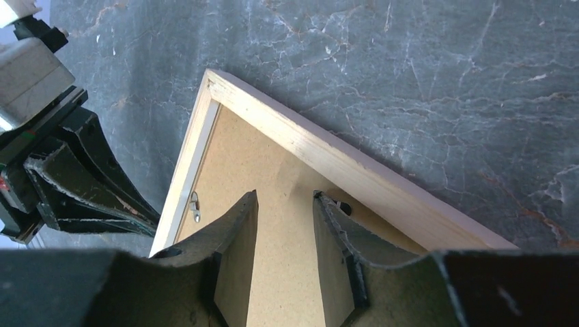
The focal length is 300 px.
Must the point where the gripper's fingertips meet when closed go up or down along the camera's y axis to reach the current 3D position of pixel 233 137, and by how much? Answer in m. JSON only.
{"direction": "up", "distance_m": 0.035}

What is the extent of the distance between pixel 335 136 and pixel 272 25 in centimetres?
8.3

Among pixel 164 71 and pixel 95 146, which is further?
pixel 164 71

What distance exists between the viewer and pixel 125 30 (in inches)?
11.69

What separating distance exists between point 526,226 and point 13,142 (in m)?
0.25

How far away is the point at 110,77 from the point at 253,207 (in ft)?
0.96

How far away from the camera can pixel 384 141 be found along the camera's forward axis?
144 millimetres

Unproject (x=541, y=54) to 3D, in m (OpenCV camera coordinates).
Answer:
(0.092, -0.040, 0.107)

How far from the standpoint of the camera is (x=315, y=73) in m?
0.17

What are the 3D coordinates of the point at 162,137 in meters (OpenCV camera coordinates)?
(-0.113, -0.024, 0.265)

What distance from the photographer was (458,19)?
12.2 cm

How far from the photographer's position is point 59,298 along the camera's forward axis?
3.1cm

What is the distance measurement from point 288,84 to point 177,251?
5.00 inches

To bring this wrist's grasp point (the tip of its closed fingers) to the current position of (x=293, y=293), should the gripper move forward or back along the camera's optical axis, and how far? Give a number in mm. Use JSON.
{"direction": "forward", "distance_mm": 22}

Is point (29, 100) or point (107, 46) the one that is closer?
point (29, 100)

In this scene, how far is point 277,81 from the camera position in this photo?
18.1 cm

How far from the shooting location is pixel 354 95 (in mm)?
152

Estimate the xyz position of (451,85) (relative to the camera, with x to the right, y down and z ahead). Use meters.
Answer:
(0.070, -0.034, 0.125)

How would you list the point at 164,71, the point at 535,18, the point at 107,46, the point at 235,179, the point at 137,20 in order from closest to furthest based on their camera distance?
the point at 535,18
the point at 235,179
the point at 164,71
the point at 137,20
the point at 107,46

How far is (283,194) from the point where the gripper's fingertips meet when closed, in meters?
0.02

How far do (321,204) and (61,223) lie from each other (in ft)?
0.68

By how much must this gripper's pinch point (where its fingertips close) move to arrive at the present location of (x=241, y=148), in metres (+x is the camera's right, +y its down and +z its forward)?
(-0.028, -0.027, 0.041)

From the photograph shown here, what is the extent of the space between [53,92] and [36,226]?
0.429ft

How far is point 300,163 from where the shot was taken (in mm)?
163

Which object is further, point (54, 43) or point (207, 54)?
point (207, 54)

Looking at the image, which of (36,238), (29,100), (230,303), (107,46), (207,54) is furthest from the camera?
(36,238)

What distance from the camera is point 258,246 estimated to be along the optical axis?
0.19 meters
